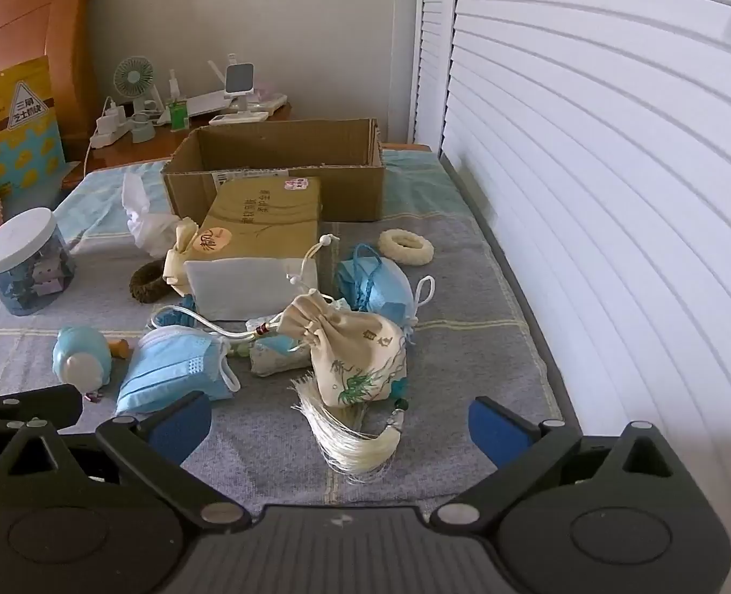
range the surface at x=451, y=463 to the surface at x=441, y=173 (m)	0.389
range the surface at x=485, y=411 to the surface at x=600, y=358 (m)	0.161
range the surface at x=207, y=313 to the surface at x=150, y=18 (m)	1.003
the surface at x=207, y=313 distance to camera (m)	0.289
depth to the surface at x=497, y=146 (m)	0.386
the surface at x=485, y=411 distance from lens (m)	0.115
more remote of the surface at x=600, y=358 and the surface at x=441, y=173	surface at x=441, y=173
